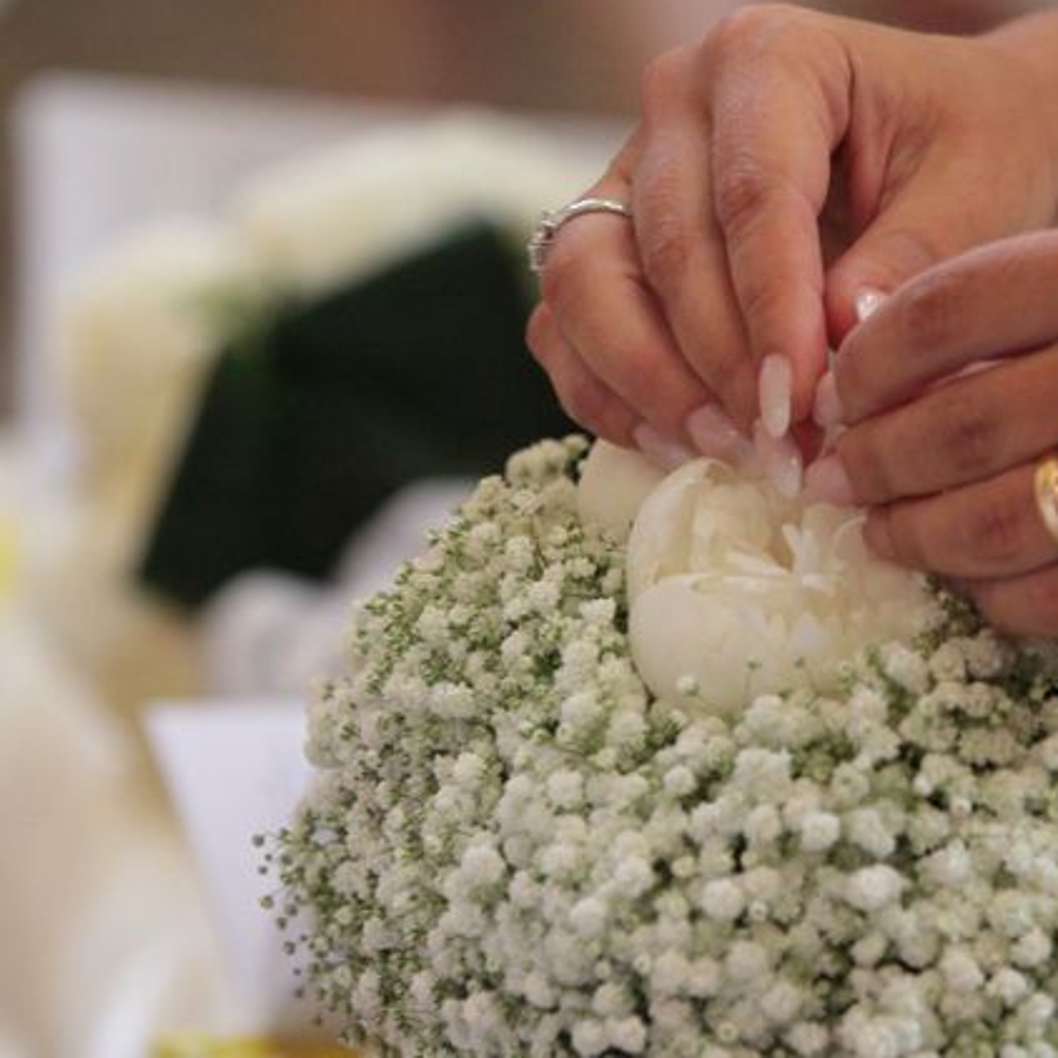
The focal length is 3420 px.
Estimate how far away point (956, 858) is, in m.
0.566
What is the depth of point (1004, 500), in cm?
57.9
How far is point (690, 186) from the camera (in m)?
0.655
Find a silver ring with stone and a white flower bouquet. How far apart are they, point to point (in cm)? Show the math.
Silver ring with stone: pixel (560, 219), depth ≈ 67.4 cm
White flower bouquet: pixel (853, 811), depth ≈ 56.9 cm
Difference across the image ≈ 12.0 cm
Depth difference = 67.4 − 56.9 = 10.5 cm
Distance = √(difference across the image² + depth difference²) = √(12.0² + 10.5²) = 15.9 cm
